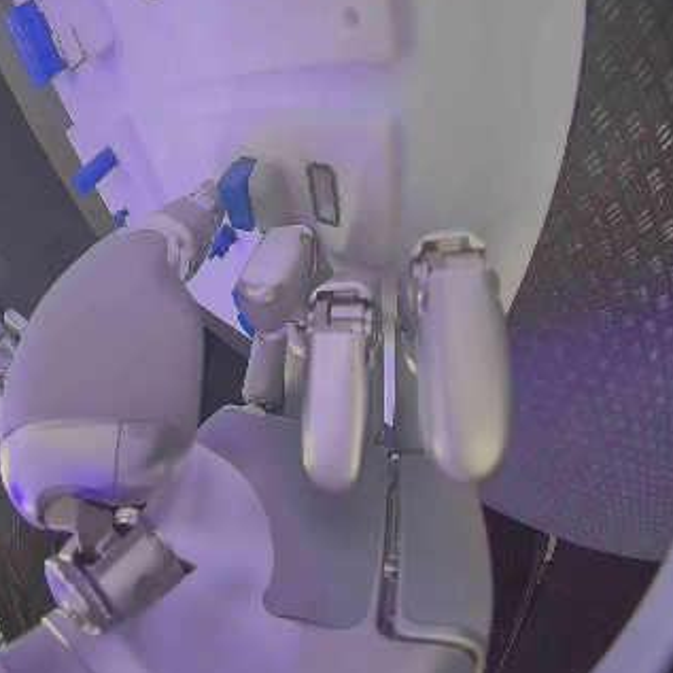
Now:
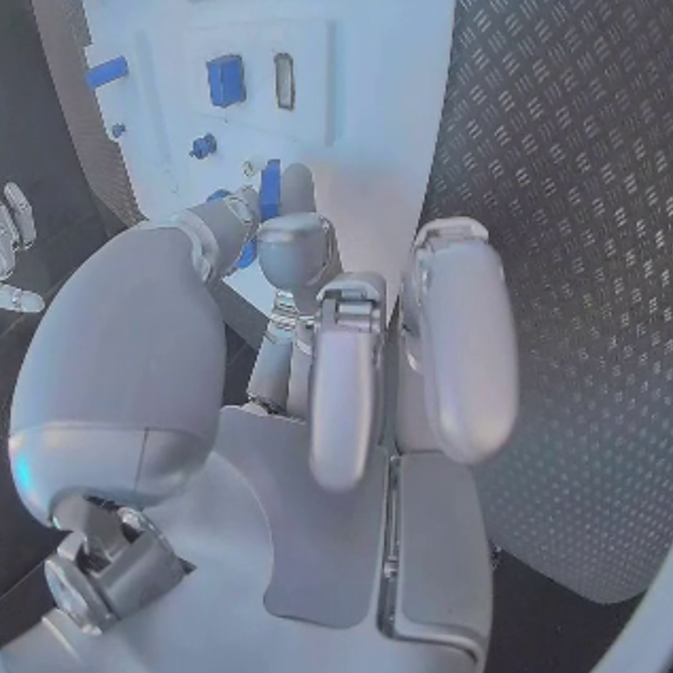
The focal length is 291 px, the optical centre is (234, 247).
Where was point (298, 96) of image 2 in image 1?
[344, 213]
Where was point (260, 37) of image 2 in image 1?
[287, 138]
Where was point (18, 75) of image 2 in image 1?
[12, 149]
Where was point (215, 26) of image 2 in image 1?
[217, 121]
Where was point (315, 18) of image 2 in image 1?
[366, 115]
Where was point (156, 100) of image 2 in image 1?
[159, 192]
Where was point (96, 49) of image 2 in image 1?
[81, 135]
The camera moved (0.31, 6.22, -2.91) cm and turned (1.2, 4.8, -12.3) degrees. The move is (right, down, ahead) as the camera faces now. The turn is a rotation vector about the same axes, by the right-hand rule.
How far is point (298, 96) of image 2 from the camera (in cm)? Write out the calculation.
Match in image 1: (344, 213)
Lens distortion: too large to triangulate
Depth by eye ≈ 13.7 cm
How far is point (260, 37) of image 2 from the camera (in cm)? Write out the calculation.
Match in image 1: (287, 138)
Lens distortion: too large to triangulate
Depth by eye ≈ 13.6 cm
